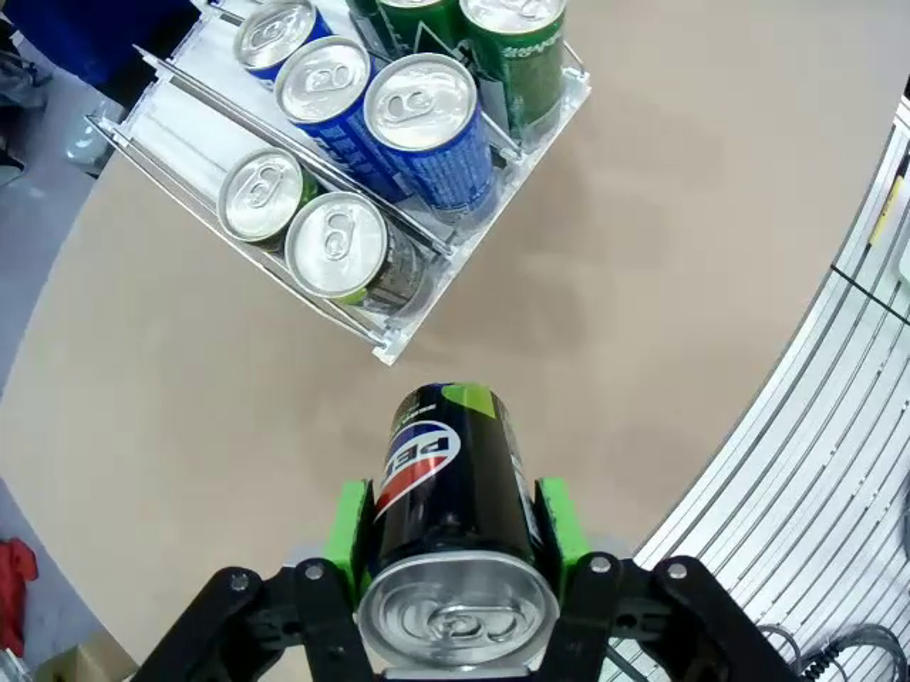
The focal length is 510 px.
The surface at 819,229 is 0 cm above the work surface.
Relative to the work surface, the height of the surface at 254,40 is 14 cm.
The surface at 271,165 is 13 cm above the work surface.
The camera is 35 cm above the work surface.
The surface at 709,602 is 25 cm above the work surface.
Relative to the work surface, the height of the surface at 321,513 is 0 cm.
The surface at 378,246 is 13 cm above the work surface.
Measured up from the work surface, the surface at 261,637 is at 26 cm.
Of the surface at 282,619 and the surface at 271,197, the surface at 271,197 is lower.
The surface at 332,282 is 13 cm above the work surface.
